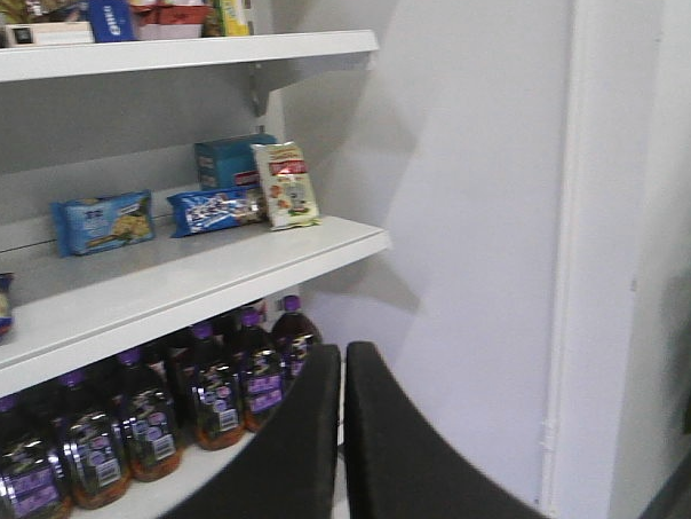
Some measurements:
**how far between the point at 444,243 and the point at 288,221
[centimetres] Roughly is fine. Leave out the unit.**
30

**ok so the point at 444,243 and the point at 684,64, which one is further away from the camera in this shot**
point at 444,243

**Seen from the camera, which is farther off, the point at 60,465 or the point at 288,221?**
point at 288,221

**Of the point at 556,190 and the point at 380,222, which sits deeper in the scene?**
point at 380,222

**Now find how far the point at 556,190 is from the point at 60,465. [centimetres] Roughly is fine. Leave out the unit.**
83

